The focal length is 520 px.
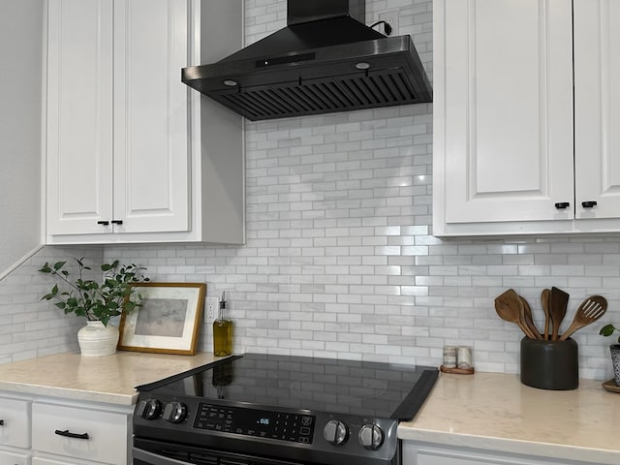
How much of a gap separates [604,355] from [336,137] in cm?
131

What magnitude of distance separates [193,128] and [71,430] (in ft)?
3.95

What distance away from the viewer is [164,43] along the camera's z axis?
2.13 metres

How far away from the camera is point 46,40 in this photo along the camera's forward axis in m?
2.41

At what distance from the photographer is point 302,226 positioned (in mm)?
2295

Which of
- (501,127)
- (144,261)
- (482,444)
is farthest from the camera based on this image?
(144,261)

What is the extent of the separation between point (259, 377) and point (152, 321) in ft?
2.66

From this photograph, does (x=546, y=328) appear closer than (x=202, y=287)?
Yes

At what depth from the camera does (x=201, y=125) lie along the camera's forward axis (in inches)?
82.4

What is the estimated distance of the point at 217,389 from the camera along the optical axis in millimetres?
1720

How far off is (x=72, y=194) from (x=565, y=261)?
80.8 inches

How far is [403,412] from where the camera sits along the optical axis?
1462 mm

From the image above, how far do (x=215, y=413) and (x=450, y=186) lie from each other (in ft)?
3.38

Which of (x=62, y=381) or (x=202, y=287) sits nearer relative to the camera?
(x=62, y=381)

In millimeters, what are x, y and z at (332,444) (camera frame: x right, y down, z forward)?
(62, 573, 1406)

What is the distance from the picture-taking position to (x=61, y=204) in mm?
2348

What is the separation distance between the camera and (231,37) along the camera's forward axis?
2.31 metres

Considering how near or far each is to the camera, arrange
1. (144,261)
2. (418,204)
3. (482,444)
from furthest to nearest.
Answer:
(144,261) > (418,204) > (482,444)

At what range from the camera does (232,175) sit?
7.57 feet

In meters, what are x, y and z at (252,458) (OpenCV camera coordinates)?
(-0.16, 0.64, 1.48)

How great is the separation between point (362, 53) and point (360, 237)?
2.65 feet

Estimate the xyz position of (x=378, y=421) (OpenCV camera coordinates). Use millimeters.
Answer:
(184, 510, 1398)

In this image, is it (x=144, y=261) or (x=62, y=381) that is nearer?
(x=62, y=381)
